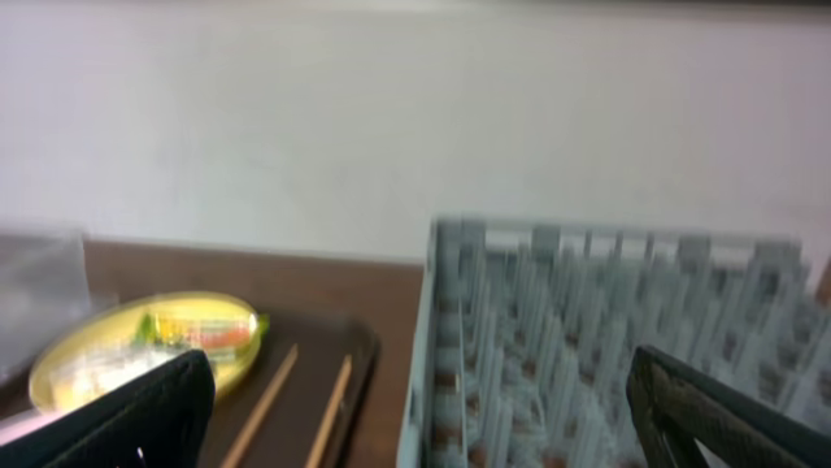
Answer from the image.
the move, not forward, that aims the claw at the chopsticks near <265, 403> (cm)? Left 12.7 cm, down 21.3 cm.
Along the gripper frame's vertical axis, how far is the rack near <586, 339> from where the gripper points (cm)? Down 21.1 cm.
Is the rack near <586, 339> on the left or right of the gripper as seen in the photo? Right.
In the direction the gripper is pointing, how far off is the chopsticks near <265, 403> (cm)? Approx. 19.5 cm.
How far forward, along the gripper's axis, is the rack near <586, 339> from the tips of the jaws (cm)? Approx. 27.9 cm.
